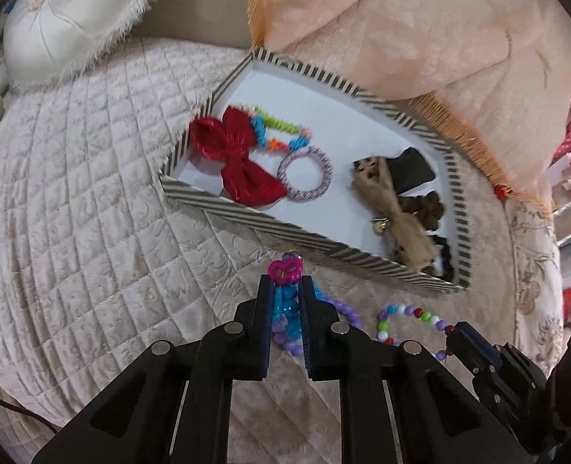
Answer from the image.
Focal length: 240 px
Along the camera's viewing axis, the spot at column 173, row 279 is 164 millimeters out.
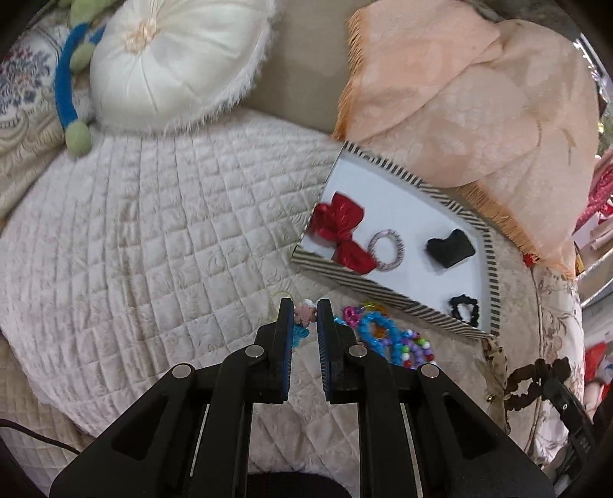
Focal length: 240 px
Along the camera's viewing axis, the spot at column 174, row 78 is 241 millimeters out.
